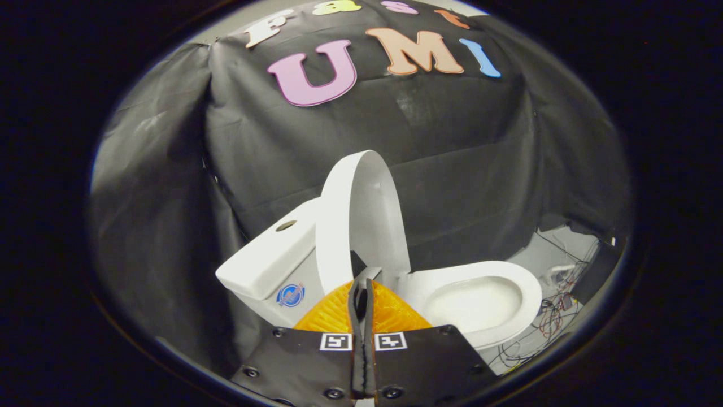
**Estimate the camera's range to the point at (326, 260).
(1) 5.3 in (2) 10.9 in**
(1) 5.3 in

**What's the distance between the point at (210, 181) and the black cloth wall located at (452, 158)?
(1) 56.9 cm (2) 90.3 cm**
(2) 90.3 cm

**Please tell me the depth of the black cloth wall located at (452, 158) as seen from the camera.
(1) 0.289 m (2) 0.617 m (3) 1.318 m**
(2) 0.617 m

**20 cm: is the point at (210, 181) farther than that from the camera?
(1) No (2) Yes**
(2) Yes

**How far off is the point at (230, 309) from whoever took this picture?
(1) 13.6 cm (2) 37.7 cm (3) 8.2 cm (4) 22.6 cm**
(2) 37.7 cm

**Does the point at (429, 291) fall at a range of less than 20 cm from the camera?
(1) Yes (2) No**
(2) No

